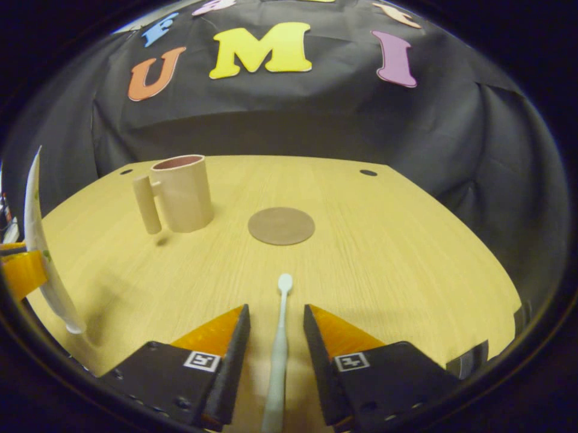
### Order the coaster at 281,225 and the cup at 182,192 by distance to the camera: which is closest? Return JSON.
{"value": "cup"}

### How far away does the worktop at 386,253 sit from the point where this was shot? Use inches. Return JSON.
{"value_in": 8.1}

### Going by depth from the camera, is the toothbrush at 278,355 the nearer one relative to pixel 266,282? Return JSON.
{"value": true}

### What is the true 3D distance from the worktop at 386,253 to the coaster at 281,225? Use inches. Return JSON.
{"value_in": 5.5}

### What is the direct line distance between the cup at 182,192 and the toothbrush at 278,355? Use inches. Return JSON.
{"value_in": 8.0}

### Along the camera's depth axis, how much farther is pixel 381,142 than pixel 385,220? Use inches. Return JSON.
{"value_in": 11.0}

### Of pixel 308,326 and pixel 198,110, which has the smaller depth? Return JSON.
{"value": "pixel 308,326"}

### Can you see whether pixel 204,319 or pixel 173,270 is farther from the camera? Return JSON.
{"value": "pixel 173,270"}

